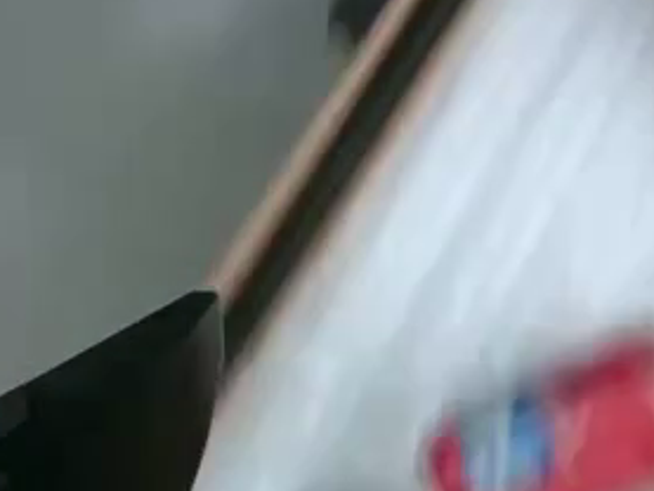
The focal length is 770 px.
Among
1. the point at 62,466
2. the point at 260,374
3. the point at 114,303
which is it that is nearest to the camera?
the point at 62,466

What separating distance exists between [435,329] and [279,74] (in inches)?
41.43

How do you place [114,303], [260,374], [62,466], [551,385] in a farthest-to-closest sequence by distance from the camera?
1. [114,303]
2. [260,374]
3. [551,385]
4. [62,466]

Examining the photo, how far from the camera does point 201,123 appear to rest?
4.579 ft

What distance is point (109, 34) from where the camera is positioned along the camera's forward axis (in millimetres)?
1477

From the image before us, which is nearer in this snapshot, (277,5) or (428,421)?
(428,421)

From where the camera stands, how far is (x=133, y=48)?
1458mm

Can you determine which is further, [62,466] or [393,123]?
[393,123]

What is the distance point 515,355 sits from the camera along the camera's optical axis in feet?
1.244

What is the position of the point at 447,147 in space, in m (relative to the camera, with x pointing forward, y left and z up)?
(0.403, -0.065, 0.053)

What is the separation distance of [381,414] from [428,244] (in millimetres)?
90

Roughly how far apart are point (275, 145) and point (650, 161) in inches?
40.11

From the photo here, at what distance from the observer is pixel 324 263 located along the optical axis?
412 mm

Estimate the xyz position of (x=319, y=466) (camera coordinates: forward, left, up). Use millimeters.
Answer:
(398, 3, -111)

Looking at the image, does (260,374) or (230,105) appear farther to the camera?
(230,105)

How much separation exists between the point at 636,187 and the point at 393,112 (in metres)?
0.133

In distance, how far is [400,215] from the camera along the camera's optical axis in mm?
405

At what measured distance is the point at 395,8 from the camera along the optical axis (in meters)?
0.419

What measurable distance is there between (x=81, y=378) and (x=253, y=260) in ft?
1.101

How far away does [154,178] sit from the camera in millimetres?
1399

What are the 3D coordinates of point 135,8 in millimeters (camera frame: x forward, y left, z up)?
(1473, 369, 461)

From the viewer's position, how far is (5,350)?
1410 millimetres

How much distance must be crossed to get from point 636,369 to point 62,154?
1.311 m
